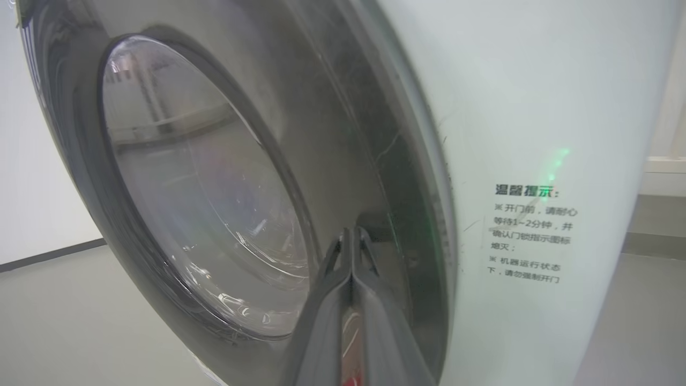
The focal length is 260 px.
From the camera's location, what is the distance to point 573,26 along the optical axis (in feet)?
0.27

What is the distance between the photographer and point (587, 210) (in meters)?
0.10

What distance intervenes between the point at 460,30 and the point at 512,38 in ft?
0.06

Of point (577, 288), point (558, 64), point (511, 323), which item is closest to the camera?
point (558, 64)

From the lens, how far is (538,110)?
0.318 ft

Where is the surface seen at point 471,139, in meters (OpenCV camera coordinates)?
(0.056, -0.023, 0.112)

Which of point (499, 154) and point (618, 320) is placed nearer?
point (499, 154)

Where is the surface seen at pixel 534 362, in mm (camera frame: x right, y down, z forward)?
(107, 93, 139)

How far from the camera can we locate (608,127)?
0.289 feet

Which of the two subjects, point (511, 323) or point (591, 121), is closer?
point (591, 121)

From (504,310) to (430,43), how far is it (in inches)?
5.33

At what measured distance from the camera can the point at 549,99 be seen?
9.4cm

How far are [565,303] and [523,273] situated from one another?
0.02 m

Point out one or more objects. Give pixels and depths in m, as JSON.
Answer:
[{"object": "text sticker", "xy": [530, 236], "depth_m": 0.113}]

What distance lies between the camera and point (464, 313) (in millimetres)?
147

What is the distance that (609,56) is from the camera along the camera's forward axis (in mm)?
81

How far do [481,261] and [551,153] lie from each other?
0.06m

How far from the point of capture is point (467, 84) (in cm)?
10.6
